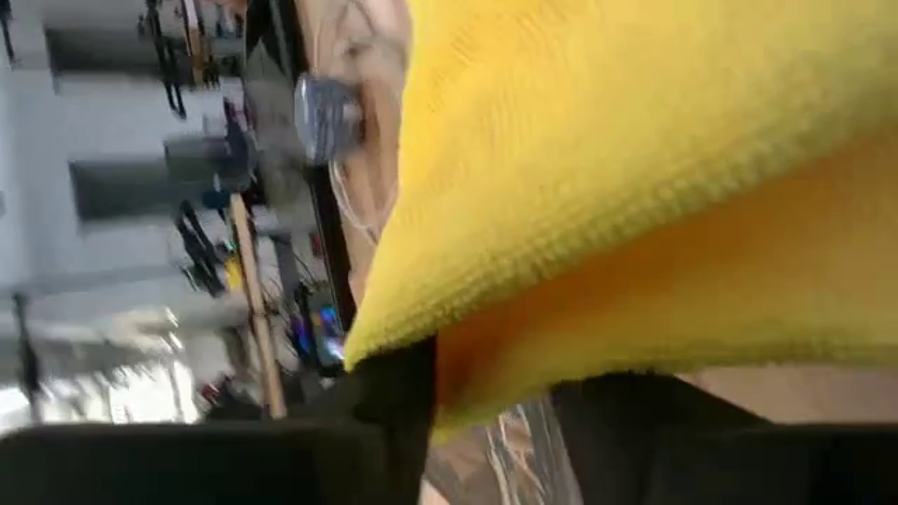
**Question:** How far from the tips of my gripper is the yellow cloth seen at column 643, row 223? Answer in millimetres.
**Answer:** 47

